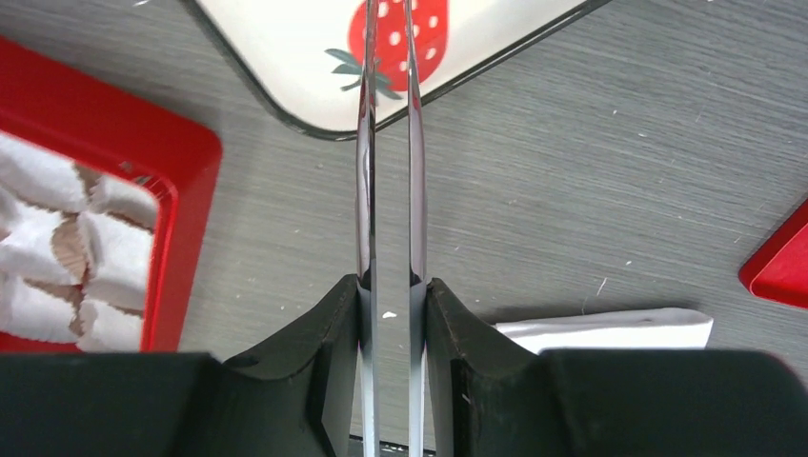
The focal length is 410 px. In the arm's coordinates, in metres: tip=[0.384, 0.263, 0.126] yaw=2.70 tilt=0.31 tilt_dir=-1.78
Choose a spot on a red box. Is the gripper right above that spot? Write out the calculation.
Red box: pixel (66, 111)
Going straight down, the gripper lands at: (406, 164)
Error right in the image ≈ -0.158 m
Error up in the image ≈ 0.040 m
Image right, in the arm's axes = (cos(yaw), sin(yaw)) = (cos(2.70), sin(2.70)) = (-0.904, 0.427)
Image up, in the arm's axes = (-sin(yaw), cos(yaw)) = (-0.427, -0.904)
Move = error right × image right + error up × image up = -0.158 × (-0.904, 0.427) + 0.040 × (-0.427, -0.904) = (0.126, -0.104) m
New position = tip + move = (0.384, 0.263) + (0.126, -0.104) = (0.510, 0.159) m
Length of the move = √(0.126² + (-0.104)²) = 0.163 m
Lined up (within 0.02 m)? 0.163 ≥ 0.02, so no
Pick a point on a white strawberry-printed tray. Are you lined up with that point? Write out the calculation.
White strawberry-printed tray: pixel (292, 42)
Going straight down, the gripper lands at: (406, 164)
Error right in the image ≈ -0.055 m
Error up in the image ≈ 0.066 m
Image right, in the arm's axes = (cos(yaw), sin(yaw)) = (cos(2.70), sin(2.70)) = (-0.904, 0.427)
Image up, in the arm's axes = (-sin(yaw), cos(yaw)) = (-0.427, -0.904)
Move = error right × image right + error up × image up = -0.055 × (-0.904, 0.427) + 0.066 × (-0.427, -0.904) = (0.022, -0.083) m
New position = tip + move = (0.384, 0.263) + (0.022, -0.083) = (0.406, 0.180) m
Length of the move = √(0.022² + (-0.083)²) = 0.086 m
Lined up (within 0.02 m)? 0.086 ≥ 0.02, so no
